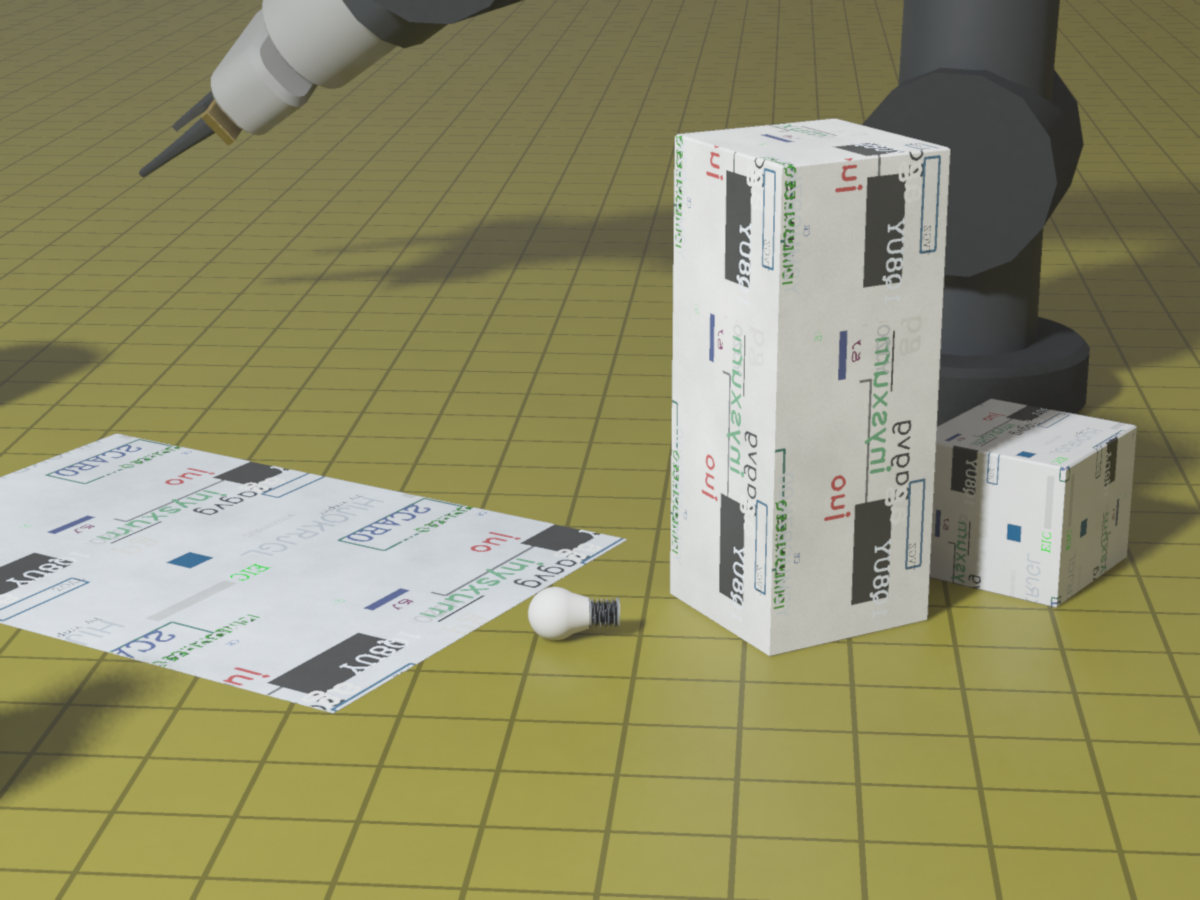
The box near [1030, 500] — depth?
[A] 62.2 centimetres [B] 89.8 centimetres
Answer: B
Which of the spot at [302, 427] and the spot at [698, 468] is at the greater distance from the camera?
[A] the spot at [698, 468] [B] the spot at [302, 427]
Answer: B
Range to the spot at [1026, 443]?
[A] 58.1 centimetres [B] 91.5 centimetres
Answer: B
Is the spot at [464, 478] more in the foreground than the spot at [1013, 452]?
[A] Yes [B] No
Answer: B
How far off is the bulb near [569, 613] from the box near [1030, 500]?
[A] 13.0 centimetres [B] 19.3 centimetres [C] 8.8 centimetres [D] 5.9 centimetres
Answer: B
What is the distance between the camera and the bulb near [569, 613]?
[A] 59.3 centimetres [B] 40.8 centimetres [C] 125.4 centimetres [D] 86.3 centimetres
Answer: D
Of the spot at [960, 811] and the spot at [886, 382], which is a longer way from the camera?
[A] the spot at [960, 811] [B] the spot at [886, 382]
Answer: B
